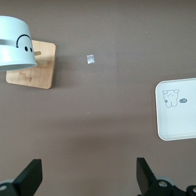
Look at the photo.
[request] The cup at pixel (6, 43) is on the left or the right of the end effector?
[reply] I'm going with left.
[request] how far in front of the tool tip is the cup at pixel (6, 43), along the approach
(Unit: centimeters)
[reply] 13.5 centimeters along the approach axis.
